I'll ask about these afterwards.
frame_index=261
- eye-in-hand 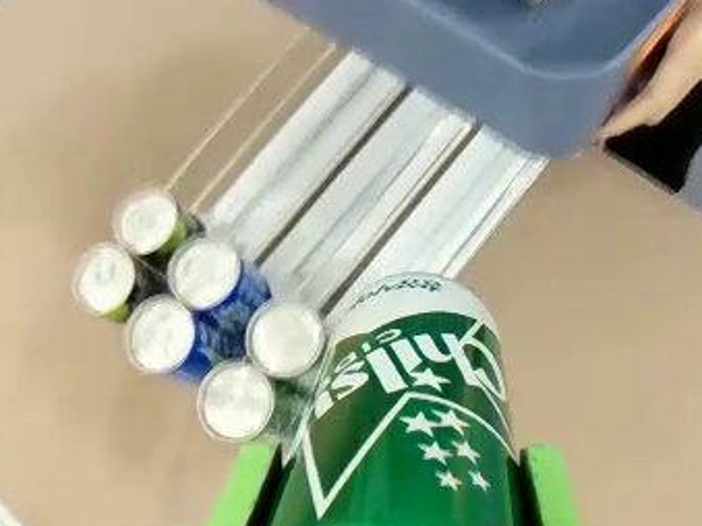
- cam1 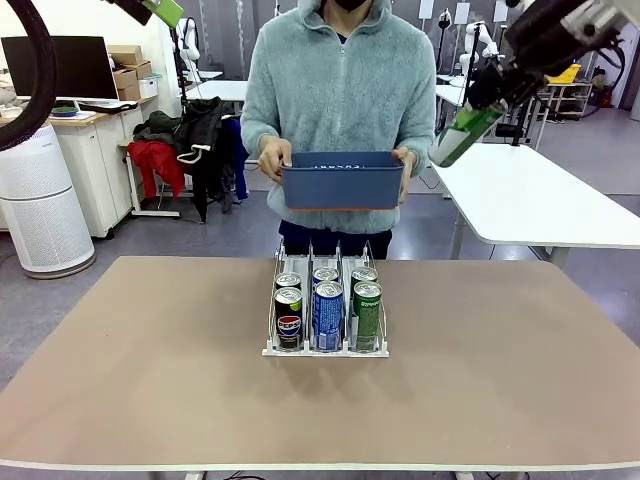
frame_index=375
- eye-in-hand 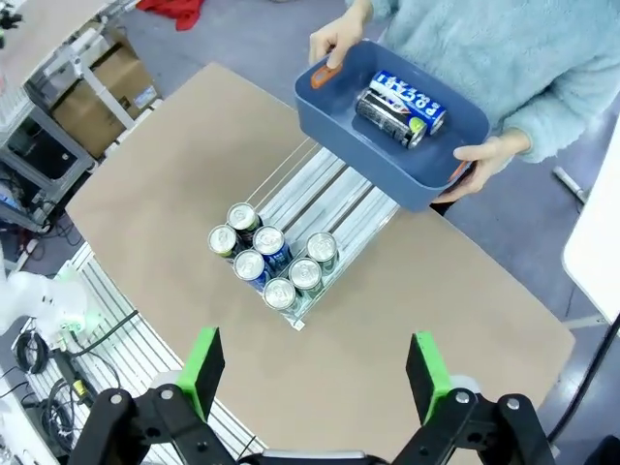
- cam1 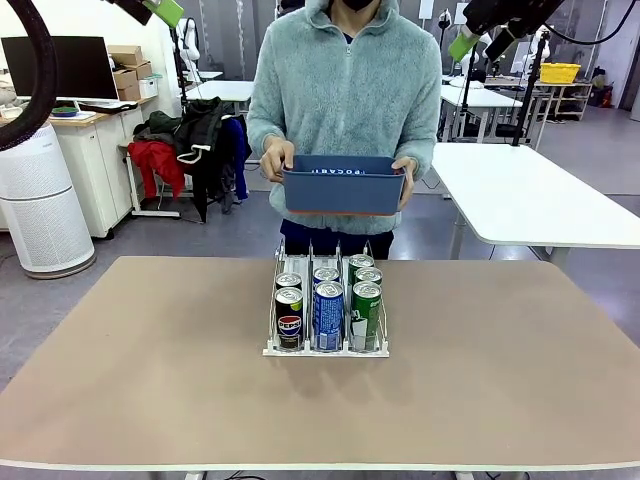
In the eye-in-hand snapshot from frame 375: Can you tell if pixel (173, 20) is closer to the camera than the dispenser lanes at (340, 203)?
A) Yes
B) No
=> B
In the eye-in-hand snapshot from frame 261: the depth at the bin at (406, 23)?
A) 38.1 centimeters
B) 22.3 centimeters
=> A
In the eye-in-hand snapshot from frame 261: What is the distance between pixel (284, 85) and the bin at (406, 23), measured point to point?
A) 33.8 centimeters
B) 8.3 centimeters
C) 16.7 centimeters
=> A
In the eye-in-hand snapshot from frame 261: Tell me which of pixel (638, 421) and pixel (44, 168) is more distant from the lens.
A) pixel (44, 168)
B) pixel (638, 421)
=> A
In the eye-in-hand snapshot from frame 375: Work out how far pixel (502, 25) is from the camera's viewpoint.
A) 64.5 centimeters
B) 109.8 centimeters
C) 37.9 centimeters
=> C
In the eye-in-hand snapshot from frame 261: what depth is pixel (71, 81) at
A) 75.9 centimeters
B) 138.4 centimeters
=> A
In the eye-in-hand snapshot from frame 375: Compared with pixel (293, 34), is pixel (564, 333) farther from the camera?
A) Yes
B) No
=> B
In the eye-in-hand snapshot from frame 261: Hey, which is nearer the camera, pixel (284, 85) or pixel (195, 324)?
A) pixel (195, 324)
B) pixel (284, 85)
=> A
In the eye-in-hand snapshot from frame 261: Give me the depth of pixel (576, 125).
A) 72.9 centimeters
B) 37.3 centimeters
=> B
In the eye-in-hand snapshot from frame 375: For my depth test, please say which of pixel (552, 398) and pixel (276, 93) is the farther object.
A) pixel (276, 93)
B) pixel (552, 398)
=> A
